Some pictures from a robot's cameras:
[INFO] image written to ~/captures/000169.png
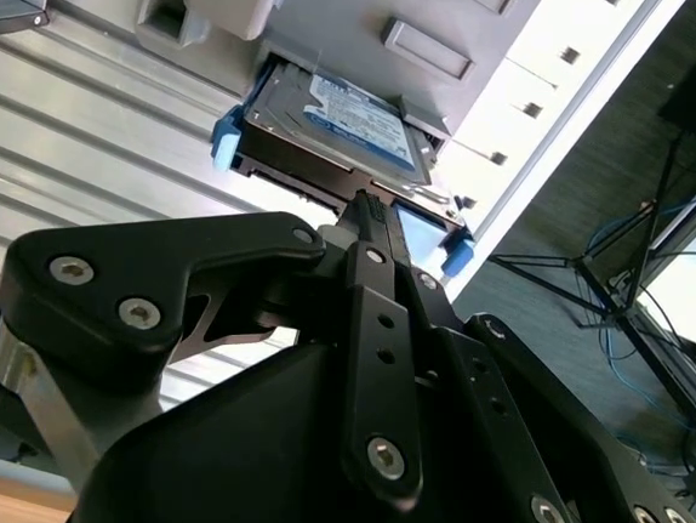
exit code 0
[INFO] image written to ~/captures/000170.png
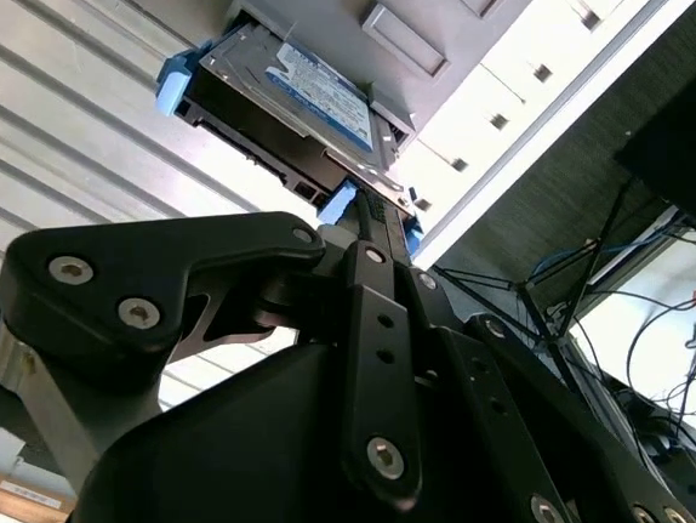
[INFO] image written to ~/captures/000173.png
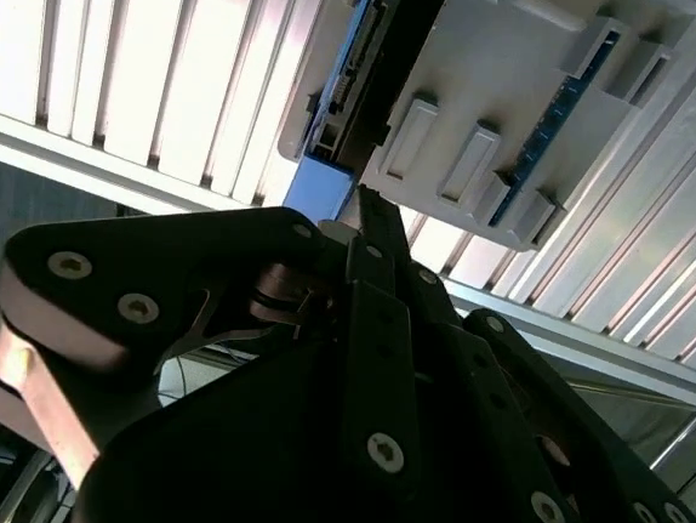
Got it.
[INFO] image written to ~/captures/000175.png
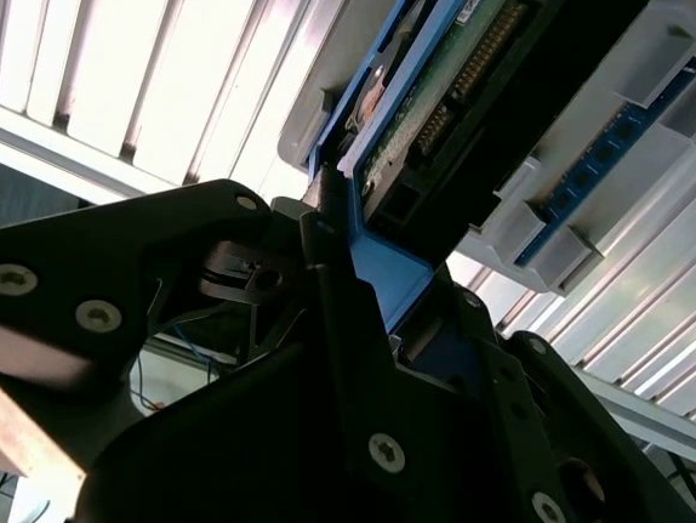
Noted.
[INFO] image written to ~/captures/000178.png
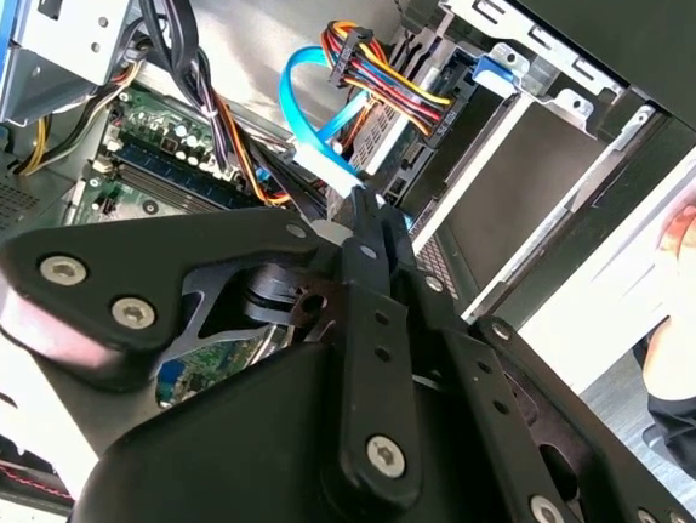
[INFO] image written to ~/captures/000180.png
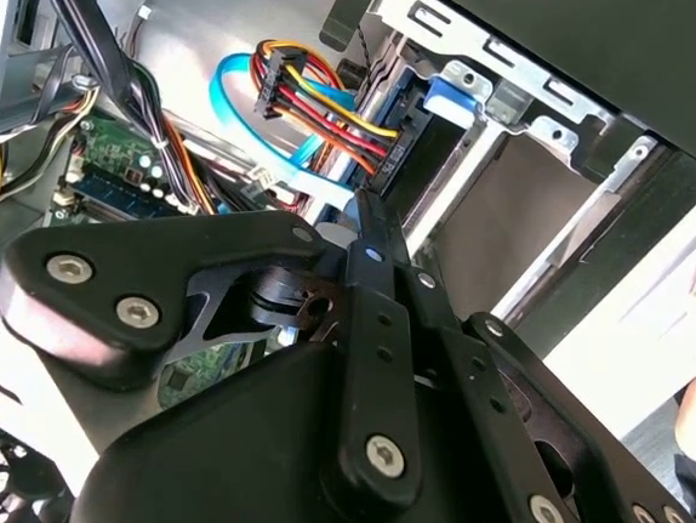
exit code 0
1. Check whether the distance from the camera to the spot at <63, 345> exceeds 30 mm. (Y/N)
Y
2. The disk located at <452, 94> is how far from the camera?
155 mm
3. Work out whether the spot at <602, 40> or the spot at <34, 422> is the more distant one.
The spot at <602, 40>
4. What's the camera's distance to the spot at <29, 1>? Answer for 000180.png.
275 mm
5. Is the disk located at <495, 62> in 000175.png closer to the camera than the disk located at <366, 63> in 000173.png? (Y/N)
Y
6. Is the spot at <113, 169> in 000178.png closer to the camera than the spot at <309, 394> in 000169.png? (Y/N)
N
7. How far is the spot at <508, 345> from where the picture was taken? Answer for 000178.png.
116 mm
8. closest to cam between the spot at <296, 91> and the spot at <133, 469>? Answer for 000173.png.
The spot at <133, 469>
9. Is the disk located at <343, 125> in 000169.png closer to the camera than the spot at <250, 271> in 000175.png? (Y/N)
N
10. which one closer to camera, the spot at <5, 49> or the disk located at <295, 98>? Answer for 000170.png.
The disk located at <295, 98>
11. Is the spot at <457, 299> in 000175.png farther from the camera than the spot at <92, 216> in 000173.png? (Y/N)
N
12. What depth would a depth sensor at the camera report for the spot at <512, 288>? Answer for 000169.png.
1437 mm
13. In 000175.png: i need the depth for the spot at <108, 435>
64 mm
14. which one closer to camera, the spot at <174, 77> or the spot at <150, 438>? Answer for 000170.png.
The spot at <150, 438>
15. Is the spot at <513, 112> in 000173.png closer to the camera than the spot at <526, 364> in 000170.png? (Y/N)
N
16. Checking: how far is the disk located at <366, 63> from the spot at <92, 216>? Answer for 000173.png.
1309 mm
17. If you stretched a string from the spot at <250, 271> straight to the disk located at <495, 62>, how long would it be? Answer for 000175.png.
69 mm
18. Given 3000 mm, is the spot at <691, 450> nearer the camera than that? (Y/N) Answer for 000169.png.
Y
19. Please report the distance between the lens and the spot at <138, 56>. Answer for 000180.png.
300 mm
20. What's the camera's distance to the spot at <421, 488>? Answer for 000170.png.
69 mm
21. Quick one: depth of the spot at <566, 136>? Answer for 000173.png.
325 mm
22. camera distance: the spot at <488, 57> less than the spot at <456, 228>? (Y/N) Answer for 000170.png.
Y
